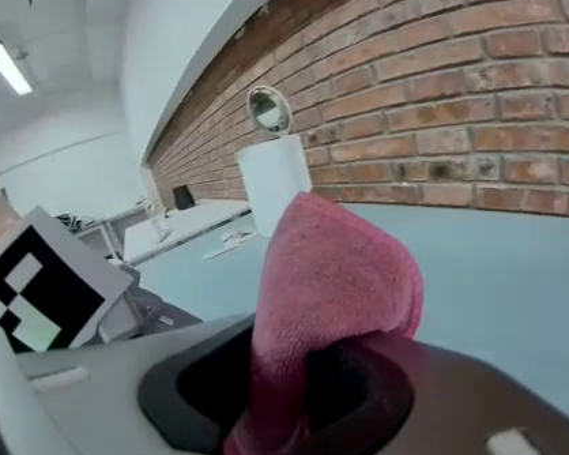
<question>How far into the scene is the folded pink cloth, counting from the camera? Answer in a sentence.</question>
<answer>It's 8.5 centimeters away.</answer>
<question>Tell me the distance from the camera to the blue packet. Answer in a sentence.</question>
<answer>I can't find the blue packet in this picture.</answer>
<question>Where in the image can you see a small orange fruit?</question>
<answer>There isn't a small orange fruit in this view.</answer>
